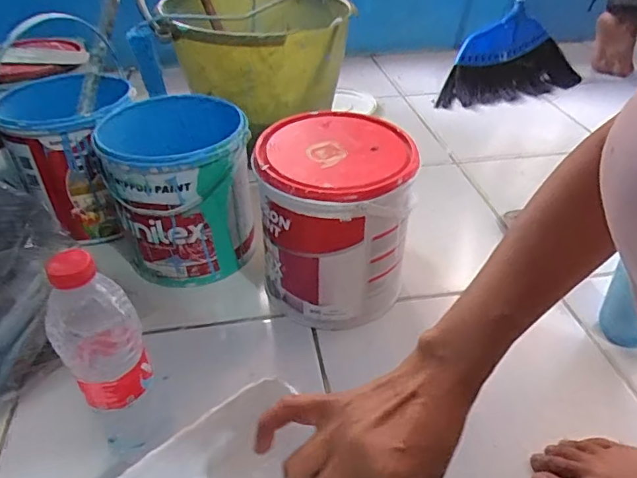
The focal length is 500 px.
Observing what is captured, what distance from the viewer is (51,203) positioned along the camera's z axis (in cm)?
67.1

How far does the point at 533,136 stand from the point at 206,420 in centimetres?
100.2

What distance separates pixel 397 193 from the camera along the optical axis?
0.507 m

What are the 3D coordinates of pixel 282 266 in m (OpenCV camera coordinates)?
(-0.040, 0.031, 0.571)

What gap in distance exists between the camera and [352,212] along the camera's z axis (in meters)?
0.495

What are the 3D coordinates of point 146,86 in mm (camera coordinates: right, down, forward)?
(-264, -233, 770)

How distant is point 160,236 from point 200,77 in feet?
1.040

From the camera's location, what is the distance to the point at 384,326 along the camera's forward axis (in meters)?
0.612

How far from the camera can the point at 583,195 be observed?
0.360 metres

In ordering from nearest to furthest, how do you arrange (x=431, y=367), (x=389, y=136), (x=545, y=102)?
(x=431, y=367) < (x=389, y=136) < (x=545, y=102)

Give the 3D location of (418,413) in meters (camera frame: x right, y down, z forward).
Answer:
(0.060, 0.104, 0.300)

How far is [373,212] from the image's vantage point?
1.652ft

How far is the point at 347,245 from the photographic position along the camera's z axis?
526mm

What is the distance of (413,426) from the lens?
0.294 meters

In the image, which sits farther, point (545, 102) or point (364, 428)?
point (545, 102)

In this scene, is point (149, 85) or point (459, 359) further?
point (149, 85)

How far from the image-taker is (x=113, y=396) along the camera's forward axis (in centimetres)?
40.7

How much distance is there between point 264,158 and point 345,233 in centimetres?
11.6

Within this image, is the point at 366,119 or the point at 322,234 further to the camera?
the point at 366,119

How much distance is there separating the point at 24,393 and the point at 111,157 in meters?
0.267

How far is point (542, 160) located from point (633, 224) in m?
0.805

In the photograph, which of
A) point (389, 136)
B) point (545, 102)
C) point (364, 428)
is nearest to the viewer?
point (364, 428)

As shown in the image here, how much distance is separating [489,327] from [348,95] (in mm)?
897
